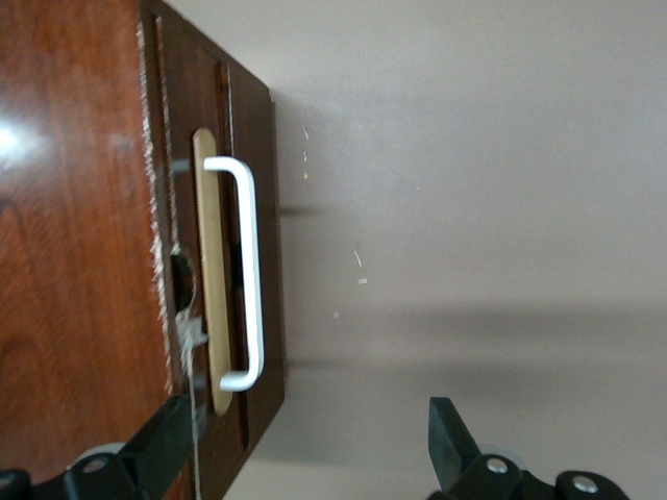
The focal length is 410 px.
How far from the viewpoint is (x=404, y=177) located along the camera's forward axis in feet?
1.343

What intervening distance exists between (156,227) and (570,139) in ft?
1.209

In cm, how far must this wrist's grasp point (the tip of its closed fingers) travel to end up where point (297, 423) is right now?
33.0

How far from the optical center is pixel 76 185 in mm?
235

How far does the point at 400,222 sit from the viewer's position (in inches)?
16.37

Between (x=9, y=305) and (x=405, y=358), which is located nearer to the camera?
(x=9, y=305)

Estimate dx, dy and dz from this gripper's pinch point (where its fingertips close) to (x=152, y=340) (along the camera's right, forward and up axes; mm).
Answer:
(-99, 75, 11)

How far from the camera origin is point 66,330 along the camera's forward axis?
249mm

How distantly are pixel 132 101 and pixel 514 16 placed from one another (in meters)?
0.346

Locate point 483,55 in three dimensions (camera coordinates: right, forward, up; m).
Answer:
(0.140, 0.382, 0.190)

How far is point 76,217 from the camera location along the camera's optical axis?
238 mm

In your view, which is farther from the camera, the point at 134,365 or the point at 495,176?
the point at 495,176

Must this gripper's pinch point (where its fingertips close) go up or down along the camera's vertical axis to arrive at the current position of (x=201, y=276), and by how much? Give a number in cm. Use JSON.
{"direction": "up", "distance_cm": 4.7}

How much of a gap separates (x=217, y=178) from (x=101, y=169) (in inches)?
2.93

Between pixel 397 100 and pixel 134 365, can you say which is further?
pixel 397 100

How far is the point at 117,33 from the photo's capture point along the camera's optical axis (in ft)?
0.717

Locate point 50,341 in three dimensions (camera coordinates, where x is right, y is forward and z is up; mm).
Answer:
(-181, 253, -55)

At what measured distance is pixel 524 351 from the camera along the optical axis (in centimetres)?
41.1

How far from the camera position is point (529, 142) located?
1.263ft

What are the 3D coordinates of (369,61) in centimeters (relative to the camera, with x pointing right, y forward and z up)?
(3.3, 40.1, 19.2)

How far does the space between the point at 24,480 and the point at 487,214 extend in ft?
1.275

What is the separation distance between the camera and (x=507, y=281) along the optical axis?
1.329 ft

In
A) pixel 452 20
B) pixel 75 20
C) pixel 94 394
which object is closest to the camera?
pixel 75 20

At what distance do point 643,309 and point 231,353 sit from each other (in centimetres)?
38.4

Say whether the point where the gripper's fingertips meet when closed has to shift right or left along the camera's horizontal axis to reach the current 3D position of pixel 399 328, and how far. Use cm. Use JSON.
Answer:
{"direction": "right", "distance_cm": 7.7}

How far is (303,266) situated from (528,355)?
0.251 m

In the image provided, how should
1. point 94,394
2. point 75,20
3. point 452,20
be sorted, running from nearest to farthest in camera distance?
point 75,20 → point 94,394 → point 452,20
